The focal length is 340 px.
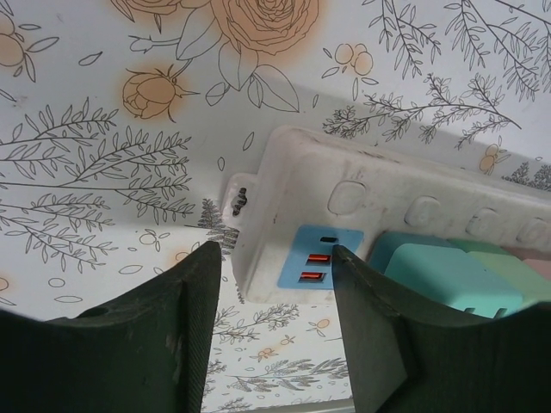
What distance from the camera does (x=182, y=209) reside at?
15.3 centimetres

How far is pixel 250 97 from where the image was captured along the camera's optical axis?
13.7cm

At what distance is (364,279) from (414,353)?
0.135 ft

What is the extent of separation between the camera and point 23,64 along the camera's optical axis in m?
0.111

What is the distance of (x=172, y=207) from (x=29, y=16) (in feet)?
0.270

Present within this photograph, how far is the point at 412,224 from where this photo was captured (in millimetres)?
156

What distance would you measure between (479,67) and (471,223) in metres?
0.076

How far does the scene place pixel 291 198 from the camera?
0.432 feet

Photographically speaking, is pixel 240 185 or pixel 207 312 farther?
pixel 240 185

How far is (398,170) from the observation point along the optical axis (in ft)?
0.460

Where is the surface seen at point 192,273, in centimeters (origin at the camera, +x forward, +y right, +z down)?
(10.5, -2.5, 2.1)

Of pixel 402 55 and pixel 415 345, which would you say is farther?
pixel 402 55

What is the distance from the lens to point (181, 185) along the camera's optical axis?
0.483 ft

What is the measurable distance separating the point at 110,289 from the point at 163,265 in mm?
28

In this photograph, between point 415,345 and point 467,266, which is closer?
point 415,345

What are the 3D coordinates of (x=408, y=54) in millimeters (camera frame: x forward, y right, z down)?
(148, 60, -67)

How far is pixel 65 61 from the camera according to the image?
4.46 inches
